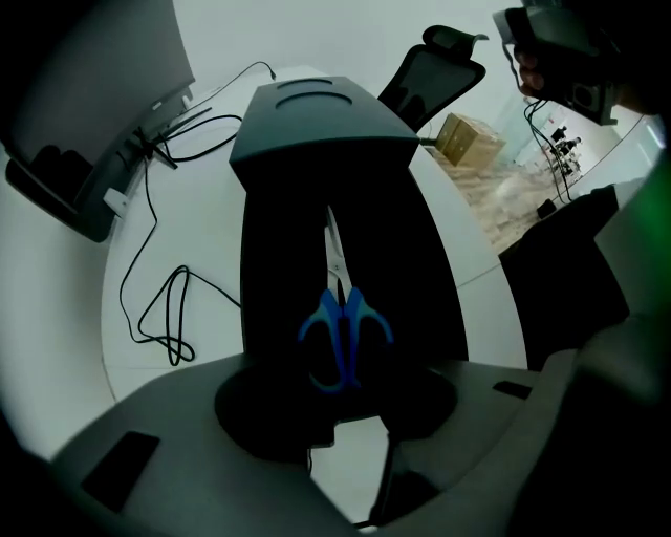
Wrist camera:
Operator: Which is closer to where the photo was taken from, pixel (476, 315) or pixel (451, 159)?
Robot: pixel (476, 315)
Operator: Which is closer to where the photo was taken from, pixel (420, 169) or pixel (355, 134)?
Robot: pixel (355, 134)
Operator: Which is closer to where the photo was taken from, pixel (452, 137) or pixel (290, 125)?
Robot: pixel (290, 125)
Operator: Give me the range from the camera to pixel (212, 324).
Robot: about 0.12 m
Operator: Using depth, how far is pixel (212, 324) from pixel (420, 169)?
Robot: about 0.30 m
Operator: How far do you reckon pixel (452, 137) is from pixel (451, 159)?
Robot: about 0.25 m
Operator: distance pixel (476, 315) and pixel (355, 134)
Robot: about 0.19 m
